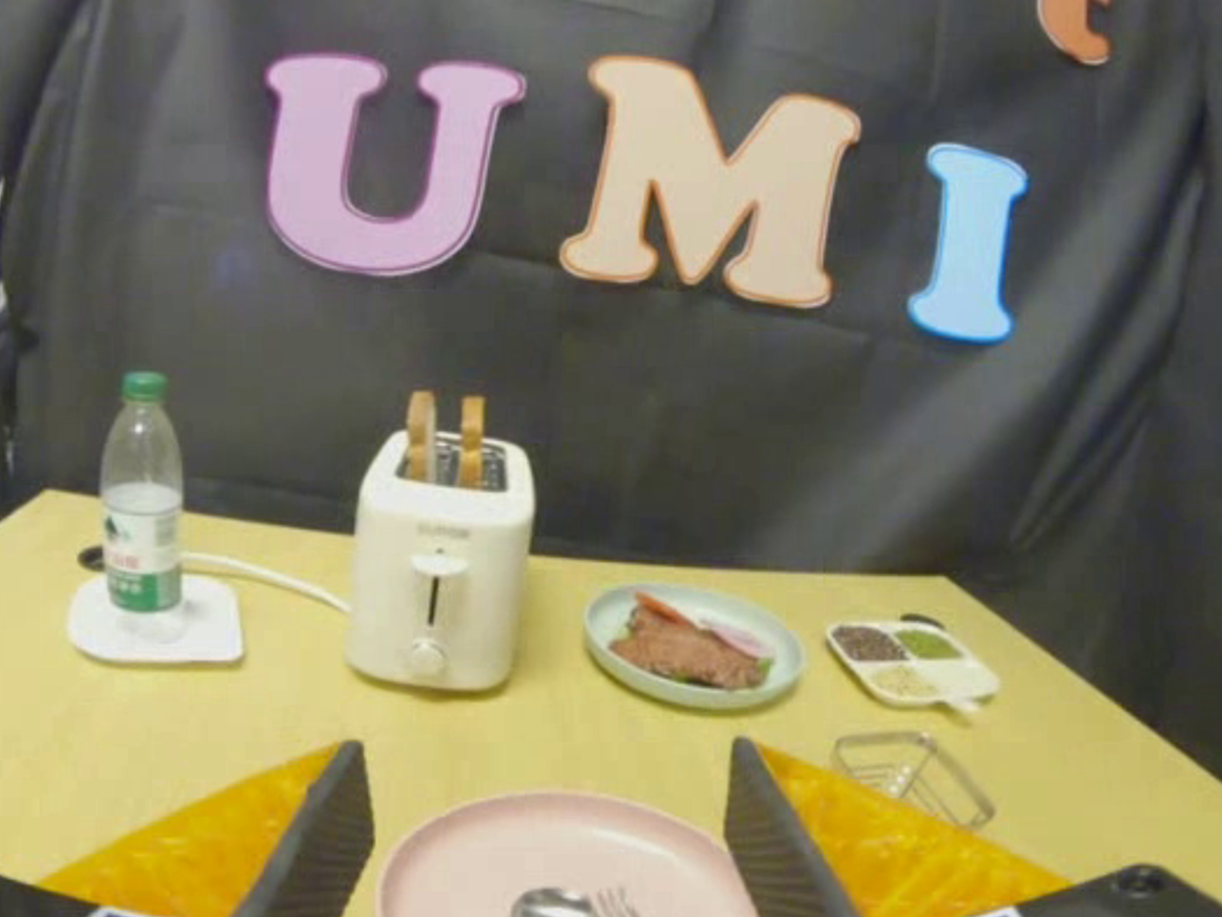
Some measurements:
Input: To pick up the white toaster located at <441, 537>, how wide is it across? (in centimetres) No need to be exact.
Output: 12
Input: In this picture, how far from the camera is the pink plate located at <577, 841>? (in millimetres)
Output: 393
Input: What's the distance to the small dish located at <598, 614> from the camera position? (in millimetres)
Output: 676
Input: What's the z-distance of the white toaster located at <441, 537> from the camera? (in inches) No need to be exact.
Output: 20
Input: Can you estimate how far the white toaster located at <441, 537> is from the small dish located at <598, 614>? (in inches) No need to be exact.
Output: 9
